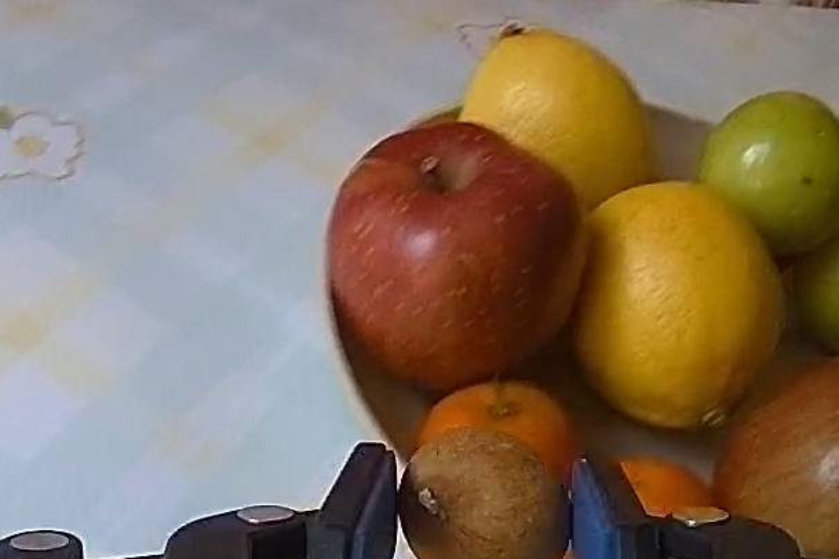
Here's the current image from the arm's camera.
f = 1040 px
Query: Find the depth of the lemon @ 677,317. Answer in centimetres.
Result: about 24 cm
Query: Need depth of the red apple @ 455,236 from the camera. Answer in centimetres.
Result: about 22 cm
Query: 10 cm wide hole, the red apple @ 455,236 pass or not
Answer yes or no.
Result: yes
